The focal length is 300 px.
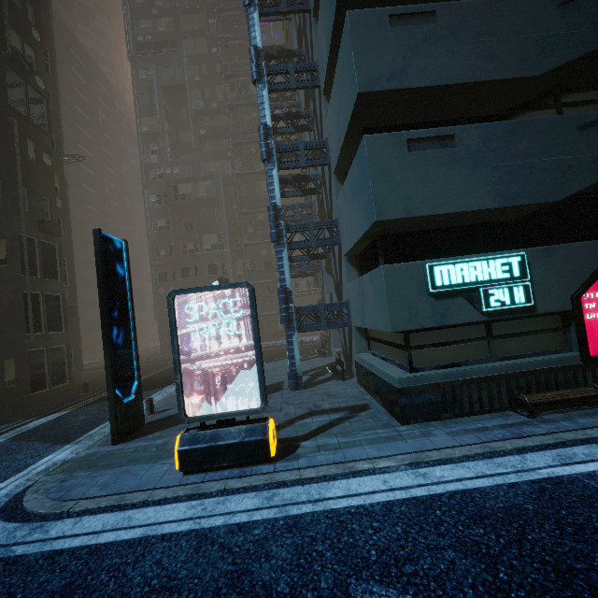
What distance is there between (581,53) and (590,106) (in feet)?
6.94

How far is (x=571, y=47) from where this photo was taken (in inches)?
278

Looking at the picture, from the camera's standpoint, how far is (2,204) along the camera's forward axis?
598 inches

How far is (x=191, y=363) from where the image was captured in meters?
22.7

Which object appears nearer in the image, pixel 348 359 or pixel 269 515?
pixel 269 515

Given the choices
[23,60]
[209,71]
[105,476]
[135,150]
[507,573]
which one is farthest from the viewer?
[135,150]

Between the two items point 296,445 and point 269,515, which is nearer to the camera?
point 269,515

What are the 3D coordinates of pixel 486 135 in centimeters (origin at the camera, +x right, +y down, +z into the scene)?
(431, -378, 689)

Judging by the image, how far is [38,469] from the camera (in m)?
6.59

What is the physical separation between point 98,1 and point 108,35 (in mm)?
7070

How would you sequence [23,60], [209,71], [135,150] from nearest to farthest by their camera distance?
[23,60] → [209,71] → [135,150]

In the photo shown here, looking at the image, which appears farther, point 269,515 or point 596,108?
point 596,108

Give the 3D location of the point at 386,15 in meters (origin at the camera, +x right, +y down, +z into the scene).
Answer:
(2.04, -6.61, 6.97)

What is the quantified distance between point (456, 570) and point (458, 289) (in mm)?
5075

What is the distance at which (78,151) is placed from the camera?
44.8 meters

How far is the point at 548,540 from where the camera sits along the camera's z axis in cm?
317

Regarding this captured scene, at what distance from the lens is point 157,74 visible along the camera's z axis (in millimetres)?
35000

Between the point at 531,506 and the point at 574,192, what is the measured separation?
6.88 meters

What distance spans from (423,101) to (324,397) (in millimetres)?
8465

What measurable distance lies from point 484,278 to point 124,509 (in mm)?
8027

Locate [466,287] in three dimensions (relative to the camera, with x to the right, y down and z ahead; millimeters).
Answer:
(3686, -257, 6570)

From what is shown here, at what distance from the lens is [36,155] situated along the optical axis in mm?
17016

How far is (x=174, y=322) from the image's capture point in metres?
5.74
